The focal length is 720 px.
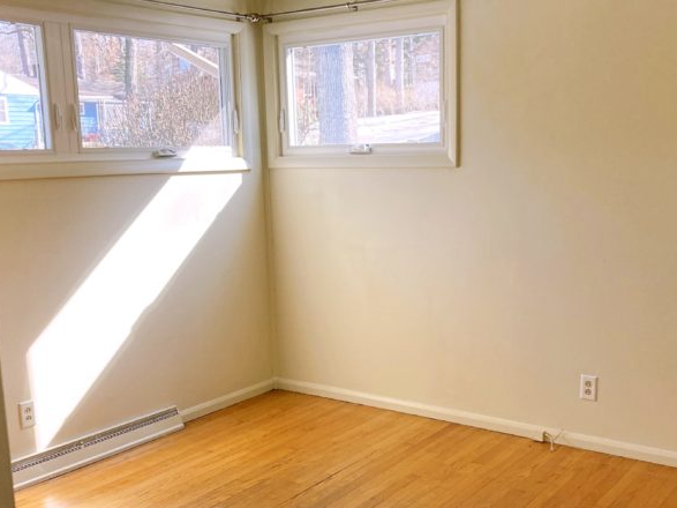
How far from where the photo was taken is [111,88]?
343 centimetres

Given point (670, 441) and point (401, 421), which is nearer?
point (670, 441)

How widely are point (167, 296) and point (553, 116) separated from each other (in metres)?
2.06

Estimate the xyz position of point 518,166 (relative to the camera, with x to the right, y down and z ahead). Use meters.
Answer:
(0.83, -0.40, 3.30)

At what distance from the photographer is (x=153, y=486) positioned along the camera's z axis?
307 centimetres

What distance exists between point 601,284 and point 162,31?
95.0 inches

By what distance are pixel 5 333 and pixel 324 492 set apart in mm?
1468

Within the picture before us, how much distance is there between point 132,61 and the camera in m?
3.52

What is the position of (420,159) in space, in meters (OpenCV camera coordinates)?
(0.41, -0.47, 3.60)

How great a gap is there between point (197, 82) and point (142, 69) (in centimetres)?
34

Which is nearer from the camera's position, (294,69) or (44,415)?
(44,415)

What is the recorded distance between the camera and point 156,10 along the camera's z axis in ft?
11.6

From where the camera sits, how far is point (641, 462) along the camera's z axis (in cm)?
310

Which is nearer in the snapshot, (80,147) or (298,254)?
(80,147)

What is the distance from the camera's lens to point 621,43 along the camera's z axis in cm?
296

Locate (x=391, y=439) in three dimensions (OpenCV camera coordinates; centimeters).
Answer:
(26, 90, 349)

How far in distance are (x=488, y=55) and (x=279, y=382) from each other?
2227 mm

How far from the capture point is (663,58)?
9.44ft

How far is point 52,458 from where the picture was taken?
3.20 meters

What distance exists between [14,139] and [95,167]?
36 centimetres

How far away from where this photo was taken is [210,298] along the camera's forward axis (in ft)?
12.8
